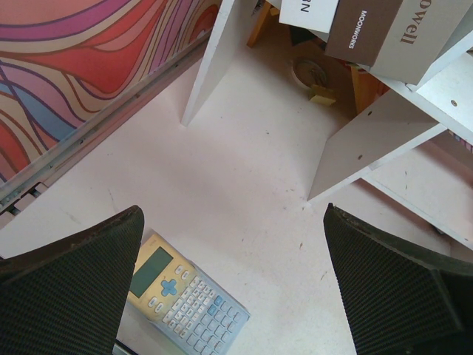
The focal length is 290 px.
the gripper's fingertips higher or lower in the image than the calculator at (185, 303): higher
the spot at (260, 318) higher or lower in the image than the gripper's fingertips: lower
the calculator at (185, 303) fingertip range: 240 mm
